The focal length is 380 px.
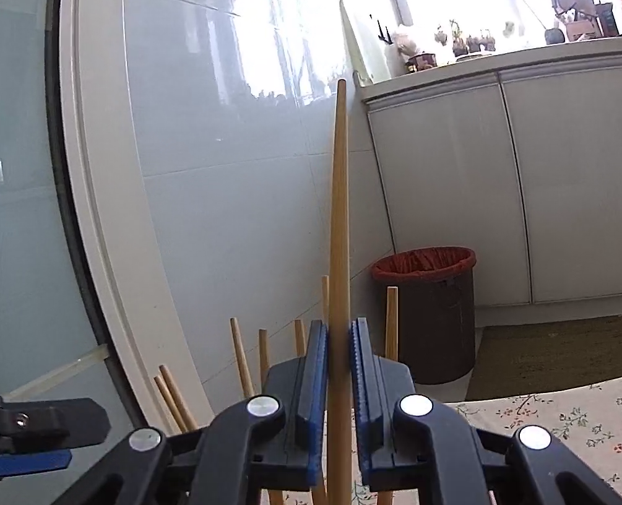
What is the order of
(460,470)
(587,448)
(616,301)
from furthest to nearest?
1. (616,301)
2. (587,448)
3. (460,470)

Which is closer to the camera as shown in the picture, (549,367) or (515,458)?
(515,458)

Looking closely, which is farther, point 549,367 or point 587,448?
point 549,367

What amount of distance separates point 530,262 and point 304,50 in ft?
2.662

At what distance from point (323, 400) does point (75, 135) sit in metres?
0.307

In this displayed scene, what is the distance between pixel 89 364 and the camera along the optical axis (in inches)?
10.90

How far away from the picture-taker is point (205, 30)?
0.560 metres

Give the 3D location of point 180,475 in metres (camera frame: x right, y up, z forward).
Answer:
(-0.027, -0.045, 0.065)

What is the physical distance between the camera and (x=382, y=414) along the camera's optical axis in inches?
3.10

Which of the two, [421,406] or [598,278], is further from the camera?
[598,278]

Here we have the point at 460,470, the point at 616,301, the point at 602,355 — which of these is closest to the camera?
the point at 460,470

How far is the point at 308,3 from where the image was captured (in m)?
0.854

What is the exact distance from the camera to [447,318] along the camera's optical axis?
0.827 metres

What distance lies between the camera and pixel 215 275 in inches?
22.03

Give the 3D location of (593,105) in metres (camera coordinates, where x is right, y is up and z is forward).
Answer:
(0.711, 0.371, 0.719)

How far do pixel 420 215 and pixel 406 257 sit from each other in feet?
0.443

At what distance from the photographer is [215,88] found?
1.907 feet

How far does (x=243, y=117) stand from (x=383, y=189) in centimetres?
57.6

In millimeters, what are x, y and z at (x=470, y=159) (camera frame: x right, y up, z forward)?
(425, 250, 943)

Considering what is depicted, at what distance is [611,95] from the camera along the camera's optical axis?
0.684 metres

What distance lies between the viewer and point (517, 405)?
1.112 ft

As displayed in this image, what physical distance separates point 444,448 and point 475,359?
38.00 inches

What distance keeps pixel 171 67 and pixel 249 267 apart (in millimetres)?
343
